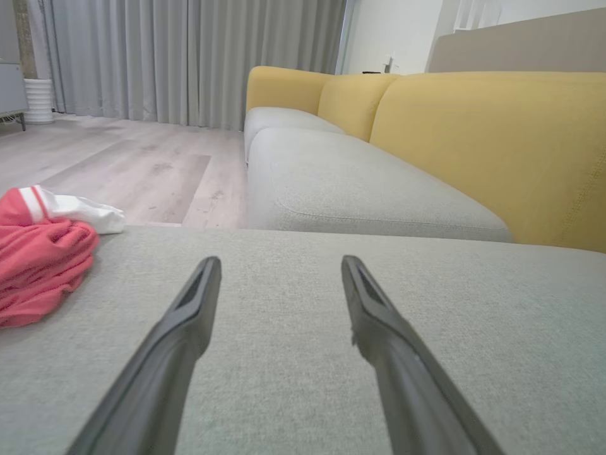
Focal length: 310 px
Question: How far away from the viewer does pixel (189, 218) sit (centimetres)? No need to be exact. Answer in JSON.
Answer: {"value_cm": 124}

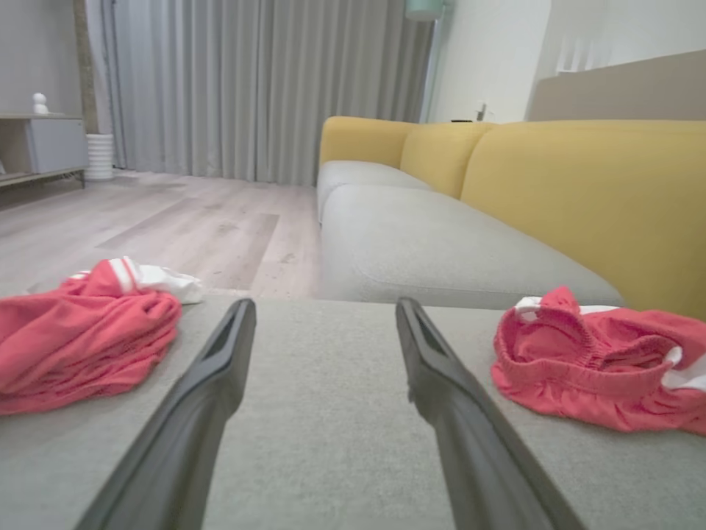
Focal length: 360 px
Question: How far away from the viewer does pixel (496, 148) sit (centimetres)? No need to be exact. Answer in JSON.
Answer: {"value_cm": 143}

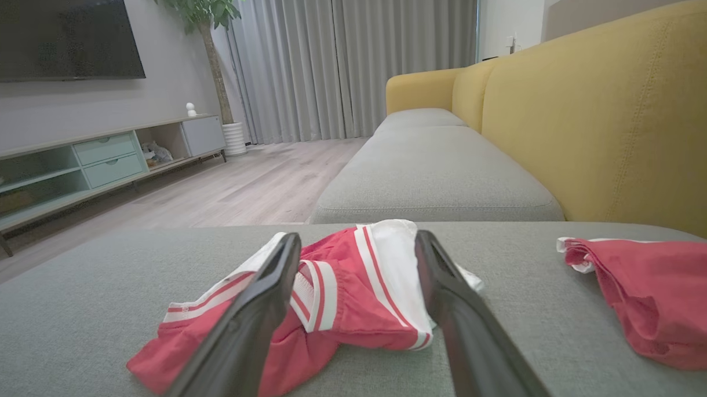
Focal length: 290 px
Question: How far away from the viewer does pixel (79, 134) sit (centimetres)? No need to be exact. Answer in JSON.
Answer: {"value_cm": 201}

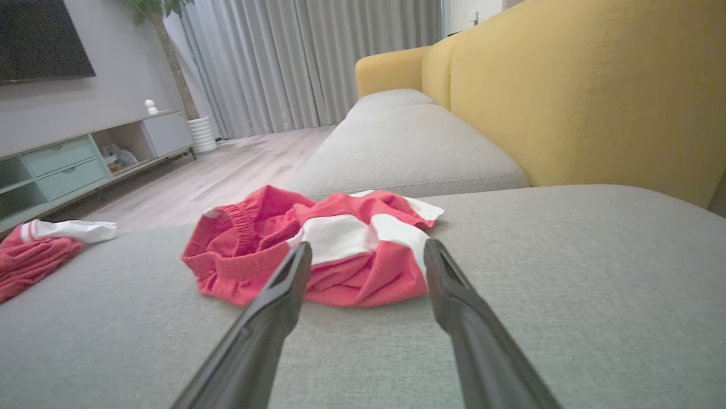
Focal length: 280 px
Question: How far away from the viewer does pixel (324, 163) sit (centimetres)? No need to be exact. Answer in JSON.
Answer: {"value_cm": 72}

